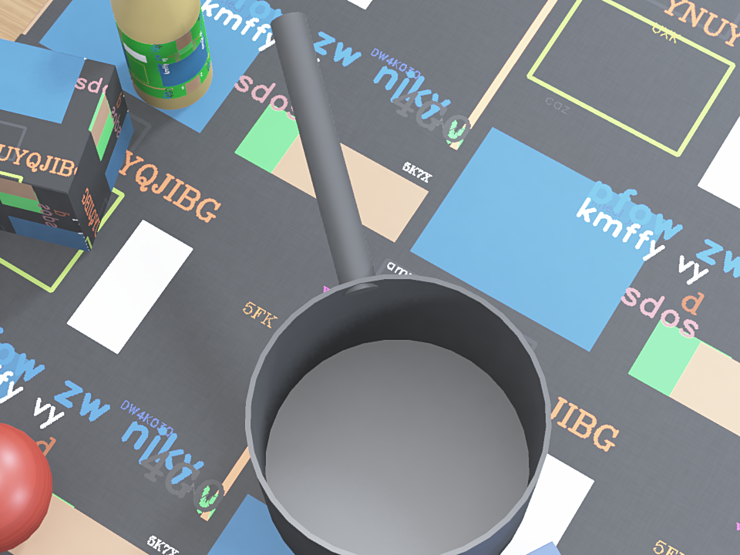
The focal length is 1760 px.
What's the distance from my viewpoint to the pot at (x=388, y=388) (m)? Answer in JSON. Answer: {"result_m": 1.075}
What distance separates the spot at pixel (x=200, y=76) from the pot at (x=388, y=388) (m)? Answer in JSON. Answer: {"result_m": 0.240}
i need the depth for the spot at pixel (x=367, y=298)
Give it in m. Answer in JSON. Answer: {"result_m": 1.026}
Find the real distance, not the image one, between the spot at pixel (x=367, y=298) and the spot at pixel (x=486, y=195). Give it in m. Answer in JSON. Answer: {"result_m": 0.145}
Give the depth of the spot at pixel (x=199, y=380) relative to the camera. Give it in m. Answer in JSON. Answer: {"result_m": 1.083}
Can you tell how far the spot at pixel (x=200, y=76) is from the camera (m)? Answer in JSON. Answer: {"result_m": 1.137}
